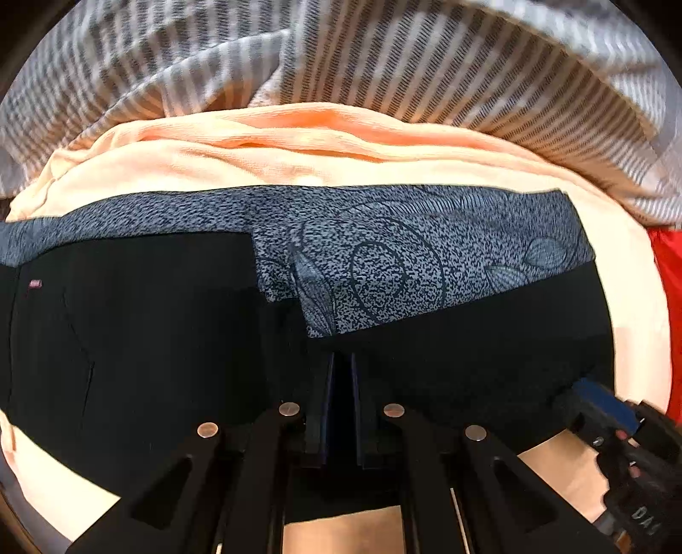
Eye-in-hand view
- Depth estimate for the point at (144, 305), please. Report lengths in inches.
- It's about 5.2 inches away.
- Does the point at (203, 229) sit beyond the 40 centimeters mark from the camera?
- no
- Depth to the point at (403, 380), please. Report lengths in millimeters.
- The point at (403, 380) sits about 130 millimeters away.
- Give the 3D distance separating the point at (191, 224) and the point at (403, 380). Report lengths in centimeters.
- Roughly 16.2 centimeters.
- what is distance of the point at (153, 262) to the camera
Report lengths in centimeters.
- Depth: 14.1 centimeters.
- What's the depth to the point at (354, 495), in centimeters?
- That's 9.6 centimeters.
